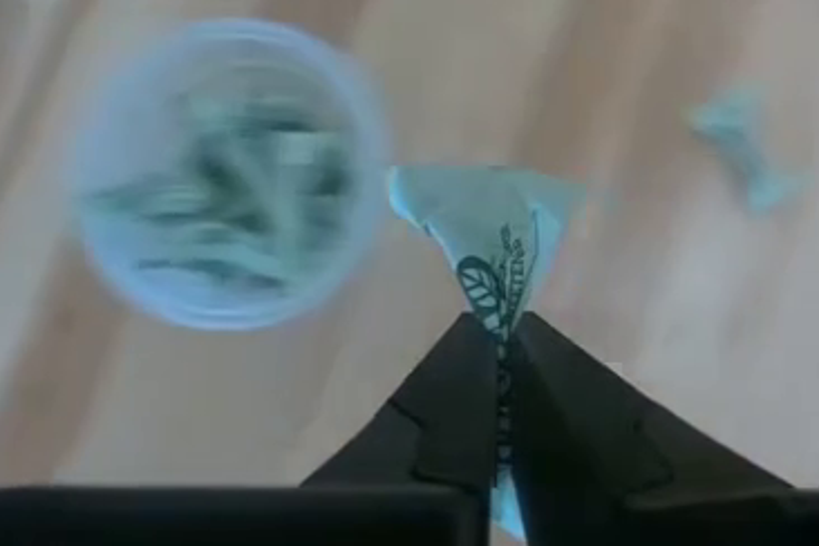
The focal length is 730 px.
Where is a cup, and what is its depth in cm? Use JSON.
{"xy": [231, 173], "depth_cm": 27.1}
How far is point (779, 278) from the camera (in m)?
0.321
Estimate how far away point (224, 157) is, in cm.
27.0
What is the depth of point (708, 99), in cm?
33.0
